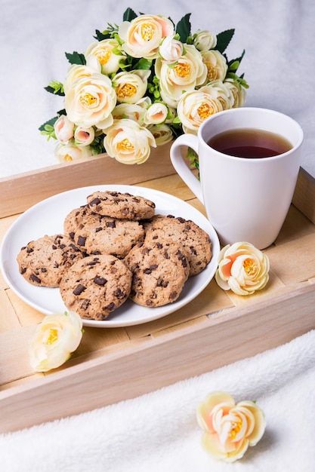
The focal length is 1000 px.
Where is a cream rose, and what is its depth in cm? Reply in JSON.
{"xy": [230, 426], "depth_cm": 67.2}
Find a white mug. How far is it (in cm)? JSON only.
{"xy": [242, 178], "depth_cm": 75.2}
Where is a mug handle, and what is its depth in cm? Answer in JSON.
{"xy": [183, 164], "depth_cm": 82.8}
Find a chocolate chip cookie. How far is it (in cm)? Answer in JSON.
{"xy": [103, 232], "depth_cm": 76.1}
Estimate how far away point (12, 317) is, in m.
0.750
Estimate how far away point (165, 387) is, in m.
0.714
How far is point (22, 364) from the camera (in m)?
0.715
